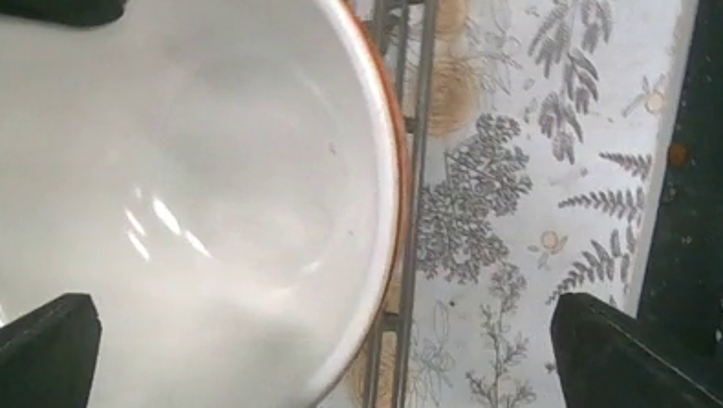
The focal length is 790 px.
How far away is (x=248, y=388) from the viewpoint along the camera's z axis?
17.7 centimetres

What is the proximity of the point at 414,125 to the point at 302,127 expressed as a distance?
0.672 feet

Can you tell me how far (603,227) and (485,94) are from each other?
0.09 meters

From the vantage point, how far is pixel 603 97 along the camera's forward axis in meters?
0.34

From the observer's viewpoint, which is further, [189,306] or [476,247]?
[476,247]

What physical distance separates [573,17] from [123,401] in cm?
26.1

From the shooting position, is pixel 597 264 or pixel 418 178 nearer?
pixel 597 264

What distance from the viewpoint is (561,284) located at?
0.35 meters

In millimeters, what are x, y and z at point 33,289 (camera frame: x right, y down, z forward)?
(-81, 21, 193)

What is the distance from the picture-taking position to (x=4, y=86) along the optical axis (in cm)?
18.8

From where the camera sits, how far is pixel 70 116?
199 mm

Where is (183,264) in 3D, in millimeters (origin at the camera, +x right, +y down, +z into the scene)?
(-47, 16, 208)

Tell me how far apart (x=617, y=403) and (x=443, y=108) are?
0.28 m

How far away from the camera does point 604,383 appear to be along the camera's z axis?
12.3 cm

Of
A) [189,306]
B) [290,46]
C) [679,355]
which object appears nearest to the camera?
[679,355]

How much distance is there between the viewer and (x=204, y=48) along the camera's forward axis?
19.2cm

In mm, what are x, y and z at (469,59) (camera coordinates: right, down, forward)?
(52, -70, 381)

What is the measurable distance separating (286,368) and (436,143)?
0.756ft

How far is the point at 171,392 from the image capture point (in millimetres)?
182

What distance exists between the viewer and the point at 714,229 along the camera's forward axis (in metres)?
0.31

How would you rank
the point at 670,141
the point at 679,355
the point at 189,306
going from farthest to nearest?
the point at 670,141, the point at 189,306, the point at 679,355

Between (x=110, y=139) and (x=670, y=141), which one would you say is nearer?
(x=110, y=139)
